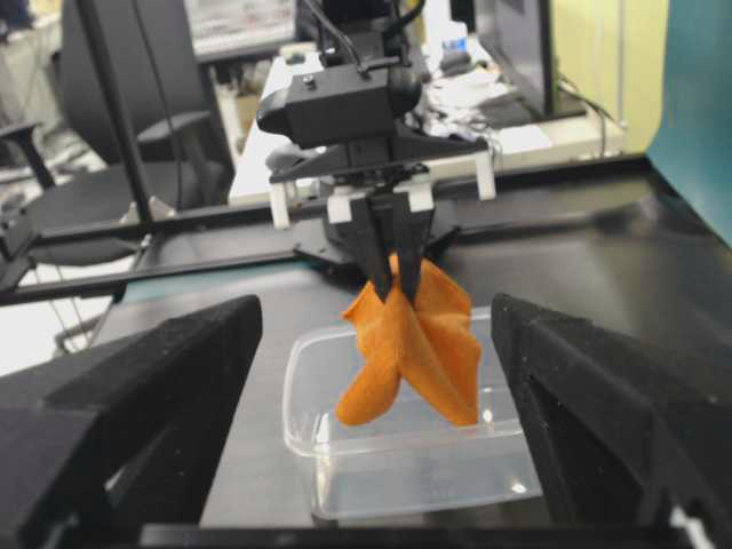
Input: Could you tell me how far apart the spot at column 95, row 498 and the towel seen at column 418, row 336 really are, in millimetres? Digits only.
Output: 329
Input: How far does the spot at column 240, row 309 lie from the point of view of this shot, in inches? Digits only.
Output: 5.9
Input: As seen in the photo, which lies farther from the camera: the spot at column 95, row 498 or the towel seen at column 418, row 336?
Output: towel seen at column 418, row 336
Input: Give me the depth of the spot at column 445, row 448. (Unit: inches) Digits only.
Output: 18.0
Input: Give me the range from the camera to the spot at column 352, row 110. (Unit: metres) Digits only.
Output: 0.429
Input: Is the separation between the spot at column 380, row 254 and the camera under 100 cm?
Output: Yes.
